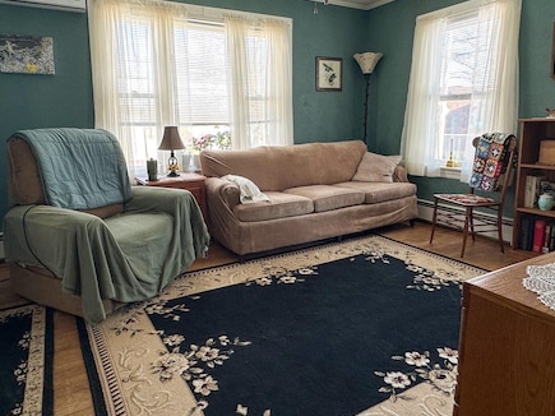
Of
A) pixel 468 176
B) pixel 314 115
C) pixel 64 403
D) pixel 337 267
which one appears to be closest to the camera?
pixel 64 403

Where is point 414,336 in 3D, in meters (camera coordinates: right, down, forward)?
(0.72, 0.67, 2.12)

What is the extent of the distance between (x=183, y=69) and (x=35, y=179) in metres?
1.86

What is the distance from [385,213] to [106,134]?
107 inches

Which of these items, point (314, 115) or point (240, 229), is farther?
point (314, 115)

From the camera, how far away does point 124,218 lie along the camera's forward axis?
2514mm

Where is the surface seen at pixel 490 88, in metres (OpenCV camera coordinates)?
(1.97, -1.12, 3.55)

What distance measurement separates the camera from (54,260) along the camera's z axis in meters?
2.03

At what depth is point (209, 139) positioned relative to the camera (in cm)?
389

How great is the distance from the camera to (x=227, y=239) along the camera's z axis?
3.16m

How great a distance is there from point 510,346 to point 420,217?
12.7ft

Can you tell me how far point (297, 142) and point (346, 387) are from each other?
10.5ft

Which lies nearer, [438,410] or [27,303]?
[438,410]

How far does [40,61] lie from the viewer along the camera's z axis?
9.79ft

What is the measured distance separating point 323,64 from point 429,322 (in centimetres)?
329

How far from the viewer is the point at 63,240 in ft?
6.46

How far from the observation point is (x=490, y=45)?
3.49 metres

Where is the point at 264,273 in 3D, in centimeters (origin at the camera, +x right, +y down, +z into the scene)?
(-11, 48, 289)

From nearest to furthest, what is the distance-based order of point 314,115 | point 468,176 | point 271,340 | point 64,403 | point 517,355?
point 517,355
point 64,403
point 271,340
point 468,176
point 314,115

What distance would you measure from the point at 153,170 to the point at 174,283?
1.14 metres

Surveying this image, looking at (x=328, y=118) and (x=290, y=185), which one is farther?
(x=328, y=118)

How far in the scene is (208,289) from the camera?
2619 millimetres

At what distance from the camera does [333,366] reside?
1846mm
